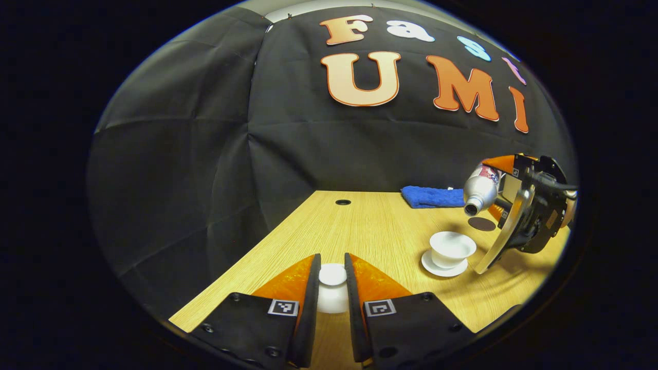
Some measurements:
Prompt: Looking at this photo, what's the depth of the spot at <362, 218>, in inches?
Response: 17.9 inches

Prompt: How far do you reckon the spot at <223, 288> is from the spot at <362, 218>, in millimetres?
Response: 390 millimetres

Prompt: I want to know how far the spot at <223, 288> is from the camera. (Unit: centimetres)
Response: 16.3 centimetres

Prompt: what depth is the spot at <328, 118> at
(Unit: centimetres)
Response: 58.9 centimetres

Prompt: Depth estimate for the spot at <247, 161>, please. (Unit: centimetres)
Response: 62.3 centimetres

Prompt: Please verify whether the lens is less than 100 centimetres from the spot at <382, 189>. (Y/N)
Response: Y

